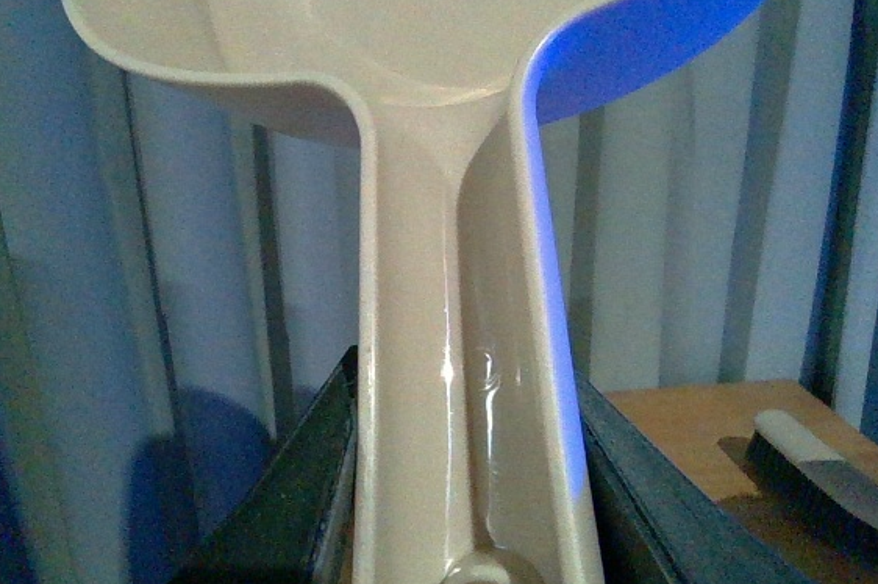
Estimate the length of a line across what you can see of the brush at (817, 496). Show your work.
Physical span ≈ 5.8 cm
Edges: (802, 516), (846, 460)
Apparent span = √((846 - 802)² + (516 - 460)²) = 71 px
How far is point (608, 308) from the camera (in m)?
0.668
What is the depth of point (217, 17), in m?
0.207
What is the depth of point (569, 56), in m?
0.101
